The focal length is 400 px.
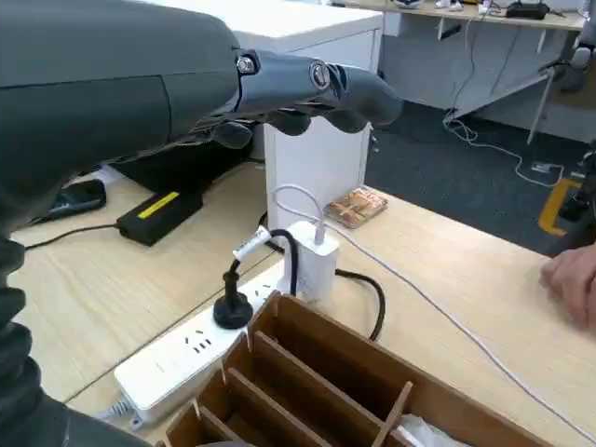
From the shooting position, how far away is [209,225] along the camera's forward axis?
520 mm

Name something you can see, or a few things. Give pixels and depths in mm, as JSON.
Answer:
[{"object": "white power strip", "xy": [206, 349], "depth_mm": 335}]

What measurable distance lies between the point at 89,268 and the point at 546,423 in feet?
1.519

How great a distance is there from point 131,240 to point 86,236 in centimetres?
5.9

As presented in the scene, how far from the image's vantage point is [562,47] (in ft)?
5.521

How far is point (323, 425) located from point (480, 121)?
225.7 centimetres

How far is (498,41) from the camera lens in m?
1.868

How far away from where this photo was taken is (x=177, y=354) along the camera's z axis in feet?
1.088

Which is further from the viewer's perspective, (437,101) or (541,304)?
(437,101)

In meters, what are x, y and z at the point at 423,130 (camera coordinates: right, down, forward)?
(0.672, -0.498, 2.139)

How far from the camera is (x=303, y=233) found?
36.9 cm

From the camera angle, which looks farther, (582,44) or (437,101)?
(437,101)

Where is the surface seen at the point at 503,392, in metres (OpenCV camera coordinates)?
(0.173, 0.143, 0.333)

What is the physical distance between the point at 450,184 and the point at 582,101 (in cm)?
78.4

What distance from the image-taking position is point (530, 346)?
1.220ft

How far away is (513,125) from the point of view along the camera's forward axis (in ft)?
6.808

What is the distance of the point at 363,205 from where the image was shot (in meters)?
0.537
